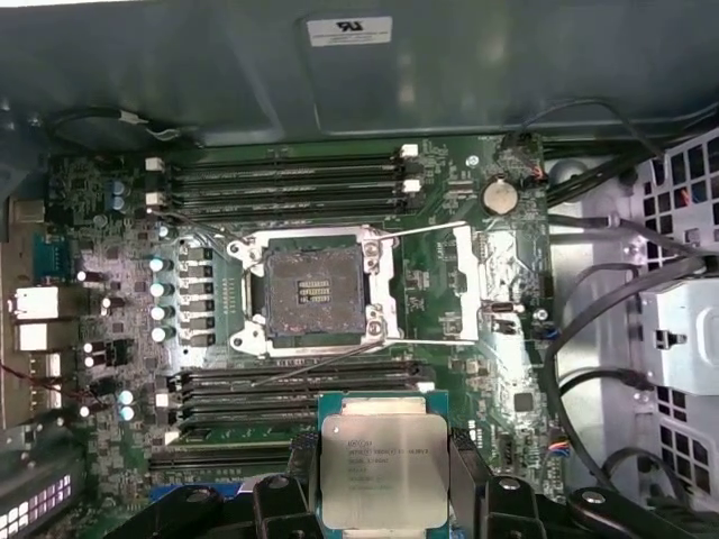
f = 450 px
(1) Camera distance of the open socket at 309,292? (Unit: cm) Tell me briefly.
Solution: Estimated at 26.6 centimetres.
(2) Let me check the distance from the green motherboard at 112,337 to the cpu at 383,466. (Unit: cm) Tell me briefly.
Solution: ~19.8 centimetres
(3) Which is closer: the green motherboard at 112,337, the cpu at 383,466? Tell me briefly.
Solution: The cpu.
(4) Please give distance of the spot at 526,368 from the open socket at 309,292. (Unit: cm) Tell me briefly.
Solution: Estimated: 13.8 centimetres.
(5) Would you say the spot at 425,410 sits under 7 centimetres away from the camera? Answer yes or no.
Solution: No.
